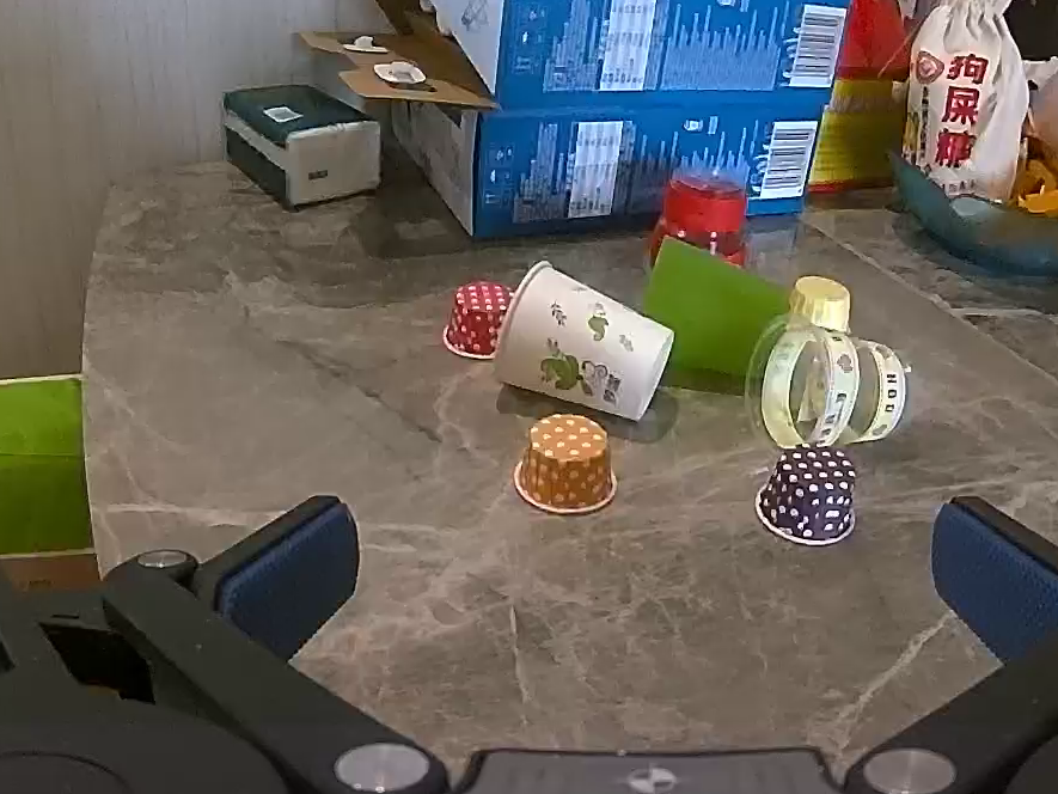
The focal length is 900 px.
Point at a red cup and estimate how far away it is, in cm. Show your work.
Pixel: (703, 217)
Edge pixels: (660, 215), (747, 216)
Size in the image = sqrt((747 - 660)^2 + (216 - 215)^2) = 87 px
Actual size: about 6.1 cm
Distance from the camera = focal length * actual size / size in the image = 900 * 6.1 / 87 = 63.1 cm
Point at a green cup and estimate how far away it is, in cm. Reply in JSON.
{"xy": [710, 305], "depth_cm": 50.0}
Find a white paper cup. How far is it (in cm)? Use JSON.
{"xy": [582, 340], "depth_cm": 45.6}
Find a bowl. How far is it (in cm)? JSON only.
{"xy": [1014, 217], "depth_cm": 67.2}
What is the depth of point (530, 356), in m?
0.461
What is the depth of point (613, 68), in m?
0.636
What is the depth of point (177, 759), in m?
0.055
